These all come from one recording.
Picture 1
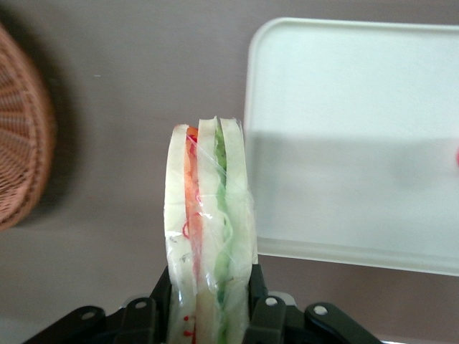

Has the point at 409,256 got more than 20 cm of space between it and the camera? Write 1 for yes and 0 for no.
1
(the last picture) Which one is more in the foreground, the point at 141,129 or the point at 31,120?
point at 31,120
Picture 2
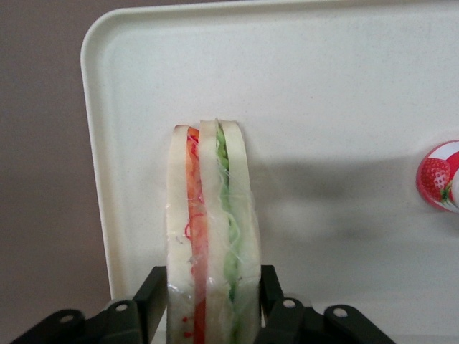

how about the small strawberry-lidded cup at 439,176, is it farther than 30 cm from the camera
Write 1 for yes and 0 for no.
0
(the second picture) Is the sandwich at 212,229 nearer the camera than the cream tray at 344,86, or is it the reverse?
sandwich
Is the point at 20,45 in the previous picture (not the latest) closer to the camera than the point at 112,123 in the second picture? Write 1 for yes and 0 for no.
0
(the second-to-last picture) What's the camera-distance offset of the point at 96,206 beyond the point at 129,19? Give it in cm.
7.5
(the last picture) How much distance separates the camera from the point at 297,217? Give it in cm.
20.8
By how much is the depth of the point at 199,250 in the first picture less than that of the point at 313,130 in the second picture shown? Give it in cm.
5.3
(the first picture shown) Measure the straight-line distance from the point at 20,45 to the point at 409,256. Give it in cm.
51.2
